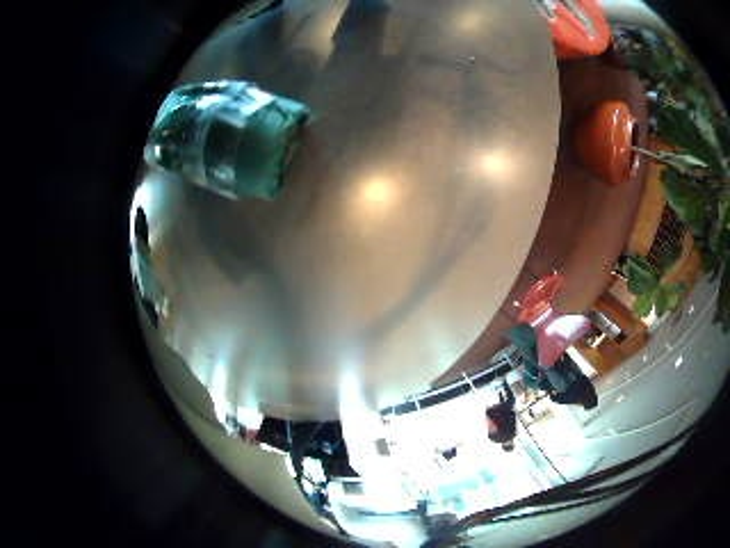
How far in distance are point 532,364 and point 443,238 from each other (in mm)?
2628

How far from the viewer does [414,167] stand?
6.3 cm

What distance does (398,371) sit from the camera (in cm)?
13.1

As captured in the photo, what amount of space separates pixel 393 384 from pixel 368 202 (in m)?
0.187

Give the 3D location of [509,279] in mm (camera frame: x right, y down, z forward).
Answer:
(55, 29, 123)

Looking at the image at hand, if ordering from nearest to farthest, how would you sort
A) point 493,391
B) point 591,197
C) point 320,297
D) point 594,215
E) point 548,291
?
1. point 320,297
2. point 548,291
3. point 591,197
4. point 594,215
5. point 493,391

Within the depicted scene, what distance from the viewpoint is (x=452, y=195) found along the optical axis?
0.074 meters

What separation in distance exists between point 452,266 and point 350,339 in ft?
0.261

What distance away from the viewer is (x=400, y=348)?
113 millimetres

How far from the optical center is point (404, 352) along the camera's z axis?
0.389 feet

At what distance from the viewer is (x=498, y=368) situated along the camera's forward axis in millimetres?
2788

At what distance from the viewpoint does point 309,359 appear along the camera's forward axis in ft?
0.287

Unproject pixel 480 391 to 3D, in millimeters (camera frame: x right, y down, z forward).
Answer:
(774, 2759, 2446)

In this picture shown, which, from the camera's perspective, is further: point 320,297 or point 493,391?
point 493,391

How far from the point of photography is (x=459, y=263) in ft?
0.309

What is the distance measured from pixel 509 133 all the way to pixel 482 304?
114 millimetres

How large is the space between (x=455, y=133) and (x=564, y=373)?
2288 millimetres

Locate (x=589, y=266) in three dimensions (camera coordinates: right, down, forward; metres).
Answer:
(2.431, 0.394, 2.153)

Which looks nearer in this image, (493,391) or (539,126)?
(539,126)

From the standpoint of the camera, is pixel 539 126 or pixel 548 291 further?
pixel 548 291

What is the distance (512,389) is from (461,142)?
13.075ft

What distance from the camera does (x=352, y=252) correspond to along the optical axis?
0.069 m

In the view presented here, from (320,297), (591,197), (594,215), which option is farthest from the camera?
(594,215)
